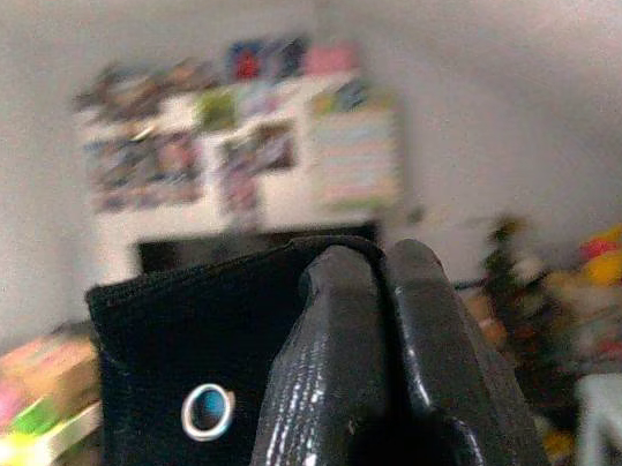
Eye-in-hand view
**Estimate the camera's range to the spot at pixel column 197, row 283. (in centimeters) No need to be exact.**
It's 10 centimeters away.

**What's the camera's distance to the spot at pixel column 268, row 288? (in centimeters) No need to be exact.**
Roughly 10 centimeters from the viewpoint.

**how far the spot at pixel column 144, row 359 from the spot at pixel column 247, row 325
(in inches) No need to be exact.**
About 1 inch apart.

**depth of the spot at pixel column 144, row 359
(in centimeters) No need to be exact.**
The spot at pixel column 144, row 359 sits about 10 centimeters away.

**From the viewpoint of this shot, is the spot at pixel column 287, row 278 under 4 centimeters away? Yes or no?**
No

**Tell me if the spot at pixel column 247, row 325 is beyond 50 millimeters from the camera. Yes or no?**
Yes

